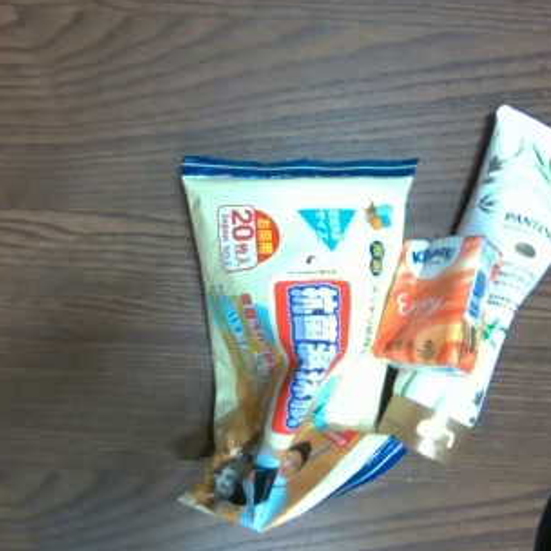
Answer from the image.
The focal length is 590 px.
Operator: Judging by the image, how wide do you think the orange packet is?
Robot: That'd be about 51 mm.
Operator: Actual length of the orange packet, please.
Robot: I'd put the orange packet at 82 mm.
Operator: How far do you reckon the white Pantene tube at pixel x=542, y=173 is from the snack pouch at pixel x=296, y=218?
Robot: Approximately 150 mm.
Operator: depth from camera for the orange packet
Robot: The orange packet sits about 329 mm away.
